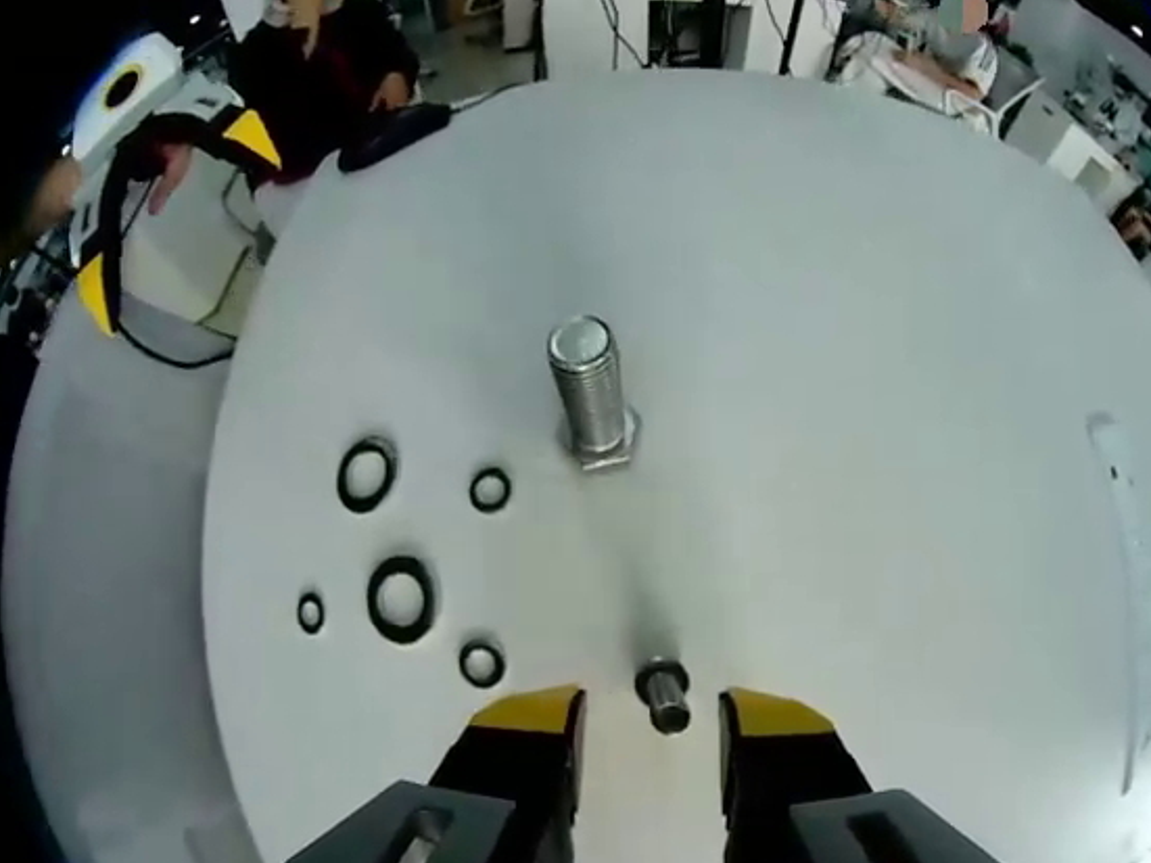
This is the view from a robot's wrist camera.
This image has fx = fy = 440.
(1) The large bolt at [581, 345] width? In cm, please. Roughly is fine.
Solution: 2 cm
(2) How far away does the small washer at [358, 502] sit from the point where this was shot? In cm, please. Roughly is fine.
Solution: 17 cm
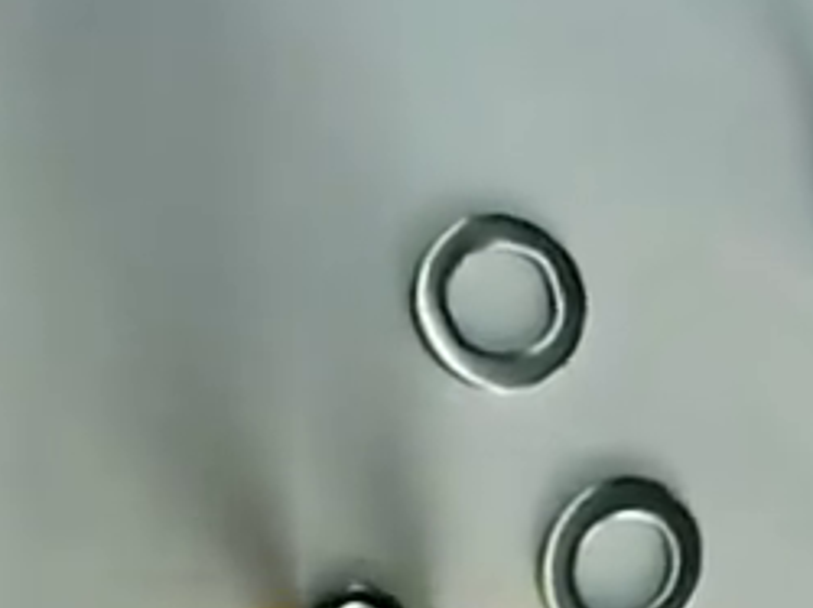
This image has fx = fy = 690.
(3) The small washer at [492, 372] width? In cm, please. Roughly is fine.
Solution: 3 cm
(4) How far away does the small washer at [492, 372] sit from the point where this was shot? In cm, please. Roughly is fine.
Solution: 13 cm
